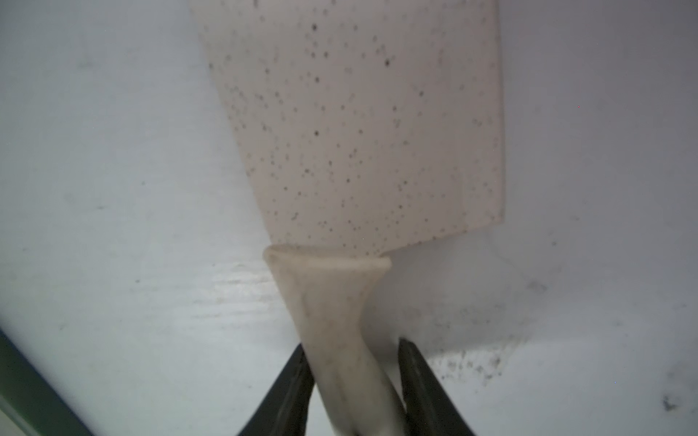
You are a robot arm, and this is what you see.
Taking depth into account, what's the distance between the spot at x=63, y=228 and the spot at x=256, y=265 in meters? Digits only.

0.056

Taking depth into account, what's the distance between the spot at x=86, y=366 and the spot at x=141, y=274 in meters? Digits only.

0.049

Taking depth into account, what's the distance between the spot at x=516, y=194 and the spot at x=636, y=208 in meters? Digits only.

0.035

Find the distance between the spot at x=86, y=366 and the camera. Give it in meters. Digits only.

0.090

